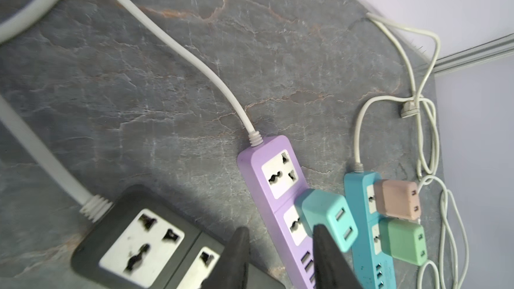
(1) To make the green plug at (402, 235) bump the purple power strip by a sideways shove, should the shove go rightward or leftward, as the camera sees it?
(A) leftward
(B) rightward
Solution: A
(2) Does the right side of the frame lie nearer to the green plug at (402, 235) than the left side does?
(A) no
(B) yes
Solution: B
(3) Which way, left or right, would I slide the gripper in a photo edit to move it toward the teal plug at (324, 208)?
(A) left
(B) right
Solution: B
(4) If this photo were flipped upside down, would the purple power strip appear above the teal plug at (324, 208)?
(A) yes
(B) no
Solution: B
